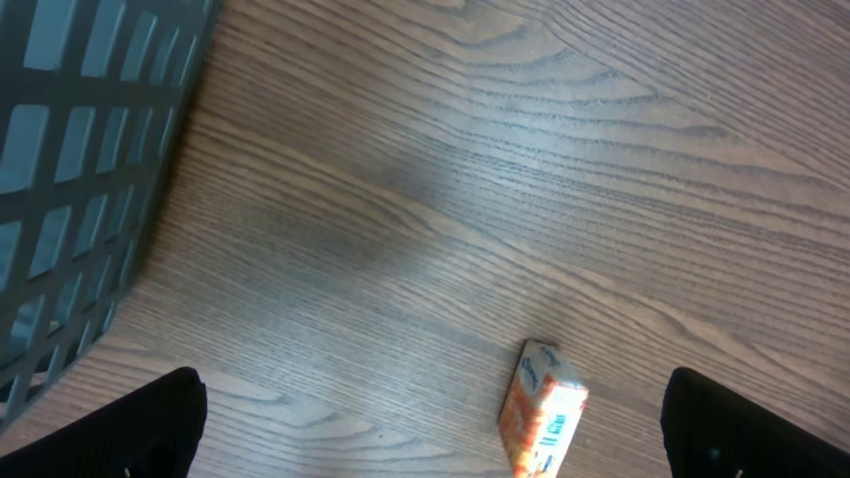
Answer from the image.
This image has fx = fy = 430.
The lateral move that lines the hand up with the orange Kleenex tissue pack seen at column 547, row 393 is 7.2 centimetres right.
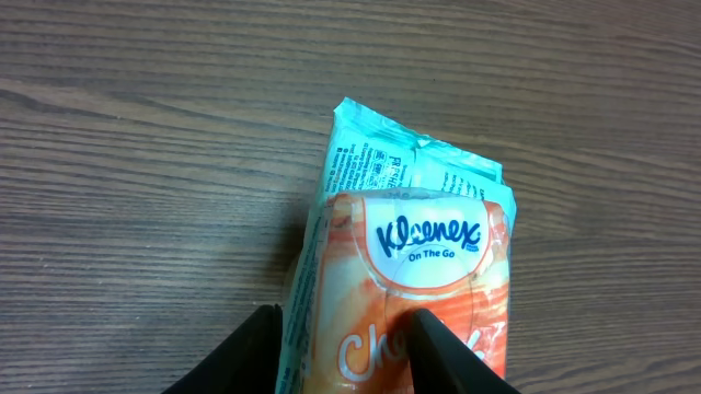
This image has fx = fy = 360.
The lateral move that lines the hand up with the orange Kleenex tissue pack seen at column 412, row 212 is 1.7 centimetres right.
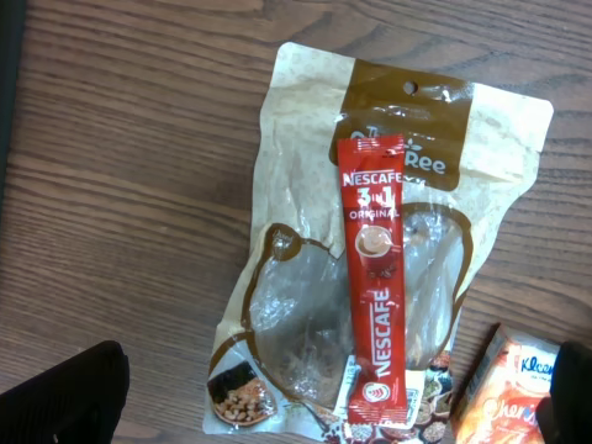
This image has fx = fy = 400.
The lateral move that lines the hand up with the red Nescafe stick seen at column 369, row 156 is 1.8 centimetres right.
